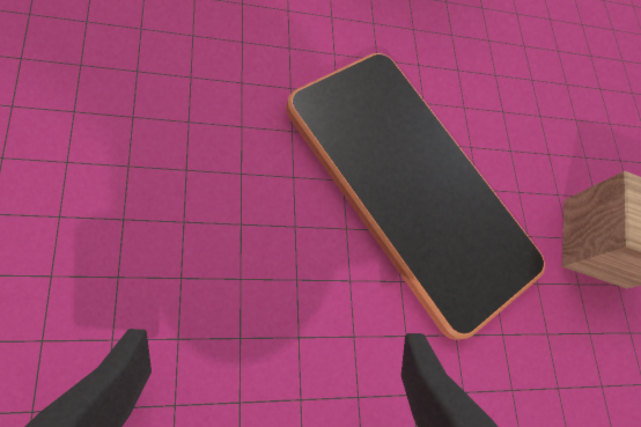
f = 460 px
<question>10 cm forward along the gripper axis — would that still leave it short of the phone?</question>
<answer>no</answer>
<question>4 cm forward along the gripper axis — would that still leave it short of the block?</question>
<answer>yes</answer>
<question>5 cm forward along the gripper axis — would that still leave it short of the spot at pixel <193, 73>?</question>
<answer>yes</answer>
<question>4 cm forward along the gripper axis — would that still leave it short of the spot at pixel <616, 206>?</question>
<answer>yes</answer>
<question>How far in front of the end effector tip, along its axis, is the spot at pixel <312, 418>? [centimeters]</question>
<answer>approx. 1.2 cm</answer>
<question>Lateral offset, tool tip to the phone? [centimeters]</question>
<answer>right: 6.4 cm</answer>
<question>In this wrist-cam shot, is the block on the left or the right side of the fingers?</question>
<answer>right</answer>
